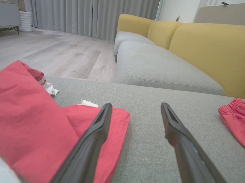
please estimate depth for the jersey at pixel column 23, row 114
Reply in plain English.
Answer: The distance between the lens and the jersey at pixel column 23, row 114 is 0.142 metres.
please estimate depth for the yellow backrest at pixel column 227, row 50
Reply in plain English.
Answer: The distance between the lens and the yellow backrest at pixel column 227, row 50 is 0.677 metres.
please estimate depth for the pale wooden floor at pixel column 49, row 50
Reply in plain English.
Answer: The distance between the lens and the pale wooden floor at pixel column 49, row 50 is 1.771 metres.
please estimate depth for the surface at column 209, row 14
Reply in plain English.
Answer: The distance between the lens and the surface at column 209, row 14 is 1.298 metres.
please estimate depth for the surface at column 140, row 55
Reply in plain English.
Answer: The distance between the lens and the surface at column 140, row 55 is 0.801 metres.
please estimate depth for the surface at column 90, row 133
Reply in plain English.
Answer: The distance between the lens and the surface at column 90, row 133 is 0.075 metres.
